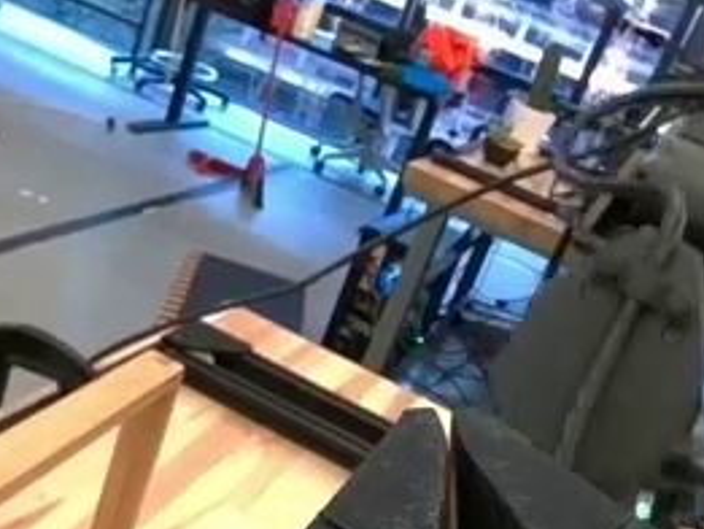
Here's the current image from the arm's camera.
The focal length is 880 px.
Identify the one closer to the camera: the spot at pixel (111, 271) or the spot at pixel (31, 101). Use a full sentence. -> Of the spot at pixel (111, 271) and the spot at pixel (31, 101), the shallower in depth is the spot at pixel (111, 271).
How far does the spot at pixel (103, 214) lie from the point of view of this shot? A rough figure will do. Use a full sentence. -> In this image, the depth of the spot at pixel (103, 214) is roughly 359 cm.
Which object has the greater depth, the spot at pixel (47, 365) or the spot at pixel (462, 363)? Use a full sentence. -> When the spot at pixel (47, 365) and the spot at pixel (462, 363) are compared by camera distance, the farther is the spot at pixel (462, 363).
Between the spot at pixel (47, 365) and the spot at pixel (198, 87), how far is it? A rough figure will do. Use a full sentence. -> Measured in 3D, the distance from the spot at pixel (198, 87) to the spot at pixel (47, 365) is 463 cm.
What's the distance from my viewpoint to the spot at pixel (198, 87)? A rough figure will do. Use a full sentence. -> In this image, the depth of the spot at pixel (198, 87) is roughly 508 cm.
